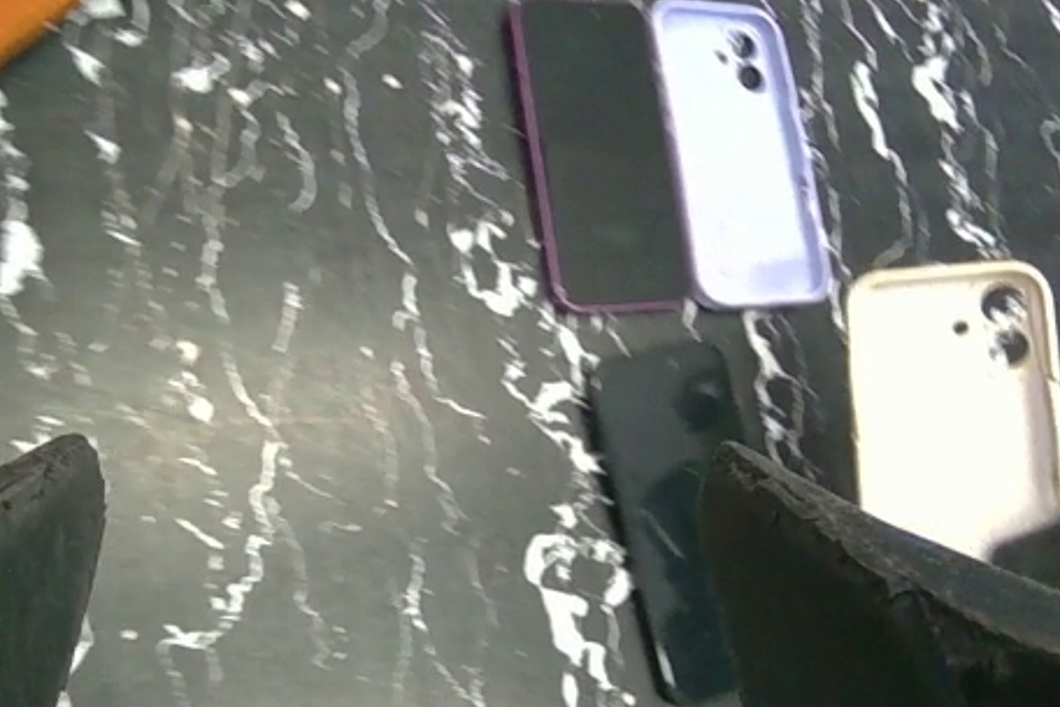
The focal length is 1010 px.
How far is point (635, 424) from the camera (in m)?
0.429
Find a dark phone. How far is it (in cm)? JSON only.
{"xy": [586, 73], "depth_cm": 45.6}
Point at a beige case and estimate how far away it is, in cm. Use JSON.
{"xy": [963, 445], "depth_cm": 40.9}
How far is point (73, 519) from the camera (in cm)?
13.7
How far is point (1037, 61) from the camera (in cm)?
58.8
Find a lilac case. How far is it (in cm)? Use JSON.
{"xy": [756, 240], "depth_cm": 47.6}
